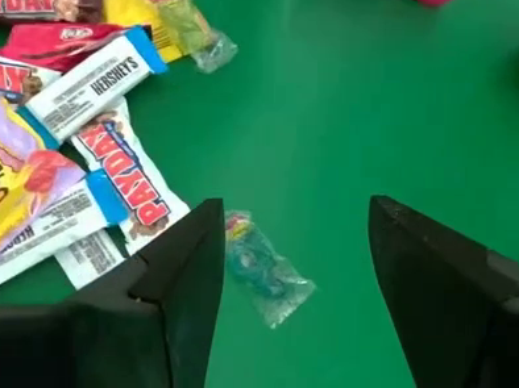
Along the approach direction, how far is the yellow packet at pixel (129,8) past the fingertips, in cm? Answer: 20.7 centimetres
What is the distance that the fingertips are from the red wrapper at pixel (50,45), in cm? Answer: 21.4 centimetres
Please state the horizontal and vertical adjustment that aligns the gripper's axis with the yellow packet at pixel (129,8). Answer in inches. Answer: left: 3.7 inches, up: 1.7 inches
